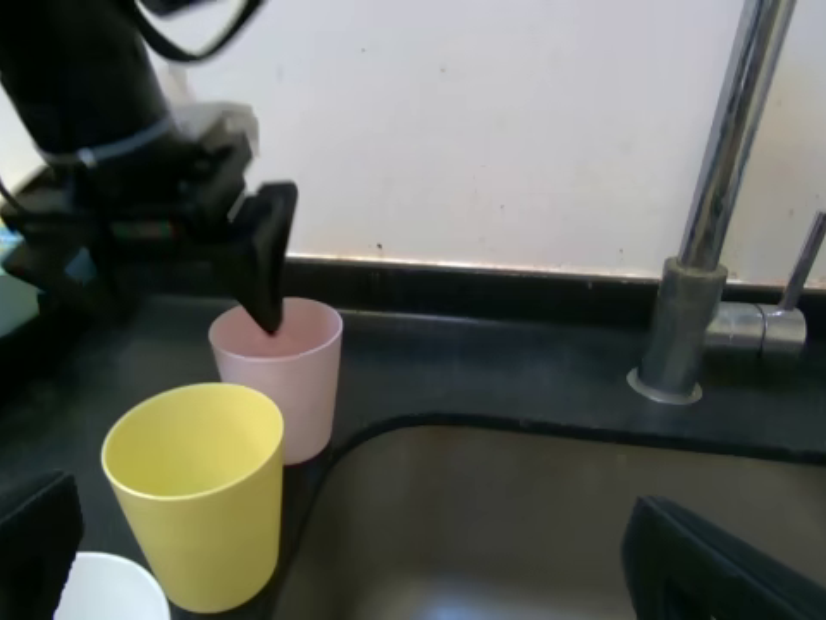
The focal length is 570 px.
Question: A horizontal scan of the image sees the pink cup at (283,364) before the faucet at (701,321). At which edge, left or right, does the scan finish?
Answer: right

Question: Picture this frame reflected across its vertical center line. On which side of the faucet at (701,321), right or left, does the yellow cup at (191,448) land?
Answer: right

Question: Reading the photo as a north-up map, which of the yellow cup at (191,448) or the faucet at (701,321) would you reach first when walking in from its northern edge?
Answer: the faucet

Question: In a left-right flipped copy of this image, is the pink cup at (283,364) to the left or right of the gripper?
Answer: right

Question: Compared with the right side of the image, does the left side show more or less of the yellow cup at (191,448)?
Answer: more

